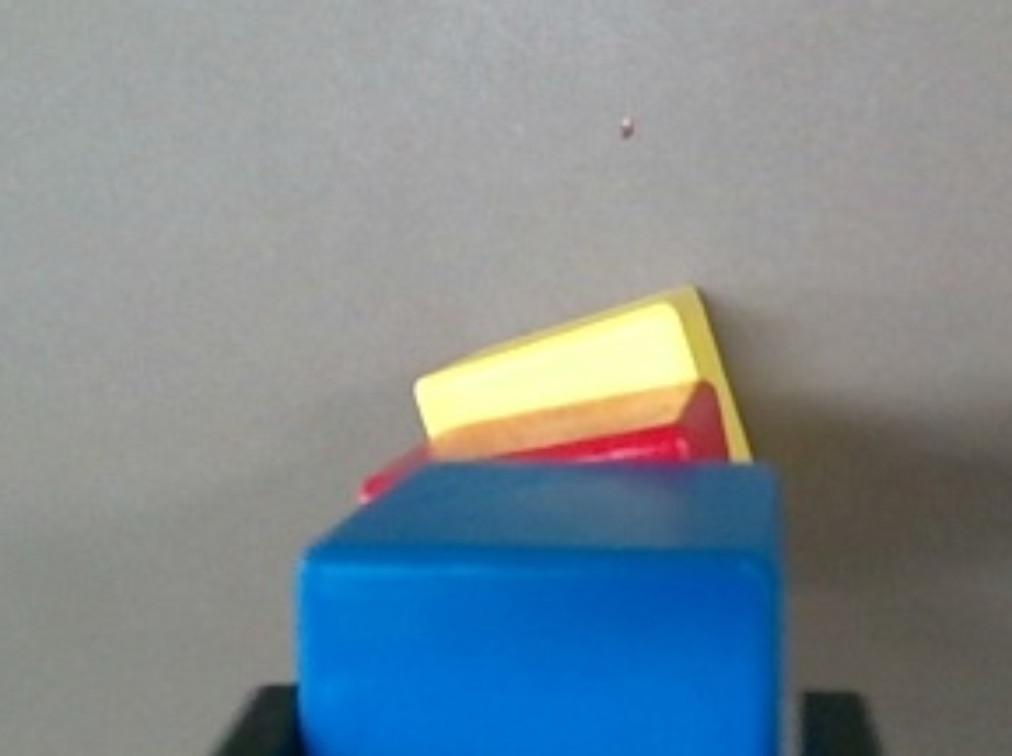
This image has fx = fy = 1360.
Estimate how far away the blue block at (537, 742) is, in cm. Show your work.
Actual size ≈ 5.0 cm
Edges: (302, 742), (779, 742)
Size in pixels = 779 − 302 = 477 px
Depth = focal length × actual size / size in pixels = 1360 × 5.0 / 477 = 14.3 cm
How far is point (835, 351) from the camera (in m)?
0.284
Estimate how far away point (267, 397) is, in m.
0.301
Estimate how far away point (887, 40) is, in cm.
27.9
